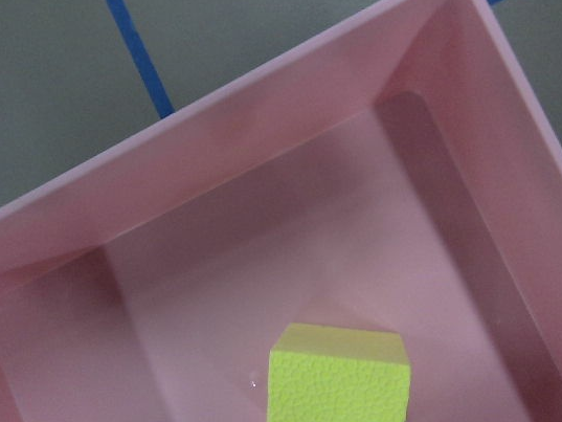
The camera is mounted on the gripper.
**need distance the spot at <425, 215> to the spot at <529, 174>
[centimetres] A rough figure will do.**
~8cm

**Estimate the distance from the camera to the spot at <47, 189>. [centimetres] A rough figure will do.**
~20cm

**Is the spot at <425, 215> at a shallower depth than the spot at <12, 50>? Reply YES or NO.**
YES

